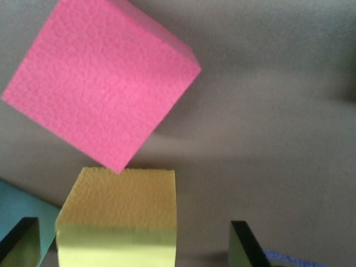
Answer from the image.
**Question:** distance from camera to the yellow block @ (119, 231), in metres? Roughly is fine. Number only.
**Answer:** 0.16

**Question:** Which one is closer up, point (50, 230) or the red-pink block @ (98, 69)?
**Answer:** red-pink block @ (98, 69)

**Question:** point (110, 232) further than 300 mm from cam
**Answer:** No.

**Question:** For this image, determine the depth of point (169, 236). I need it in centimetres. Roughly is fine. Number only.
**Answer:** 16

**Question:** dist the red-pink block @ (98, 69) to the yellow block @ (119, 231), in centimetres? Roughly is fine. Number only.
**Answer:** 8

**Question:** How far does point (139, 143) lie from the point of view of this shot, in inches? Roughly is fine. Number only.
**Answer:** 5

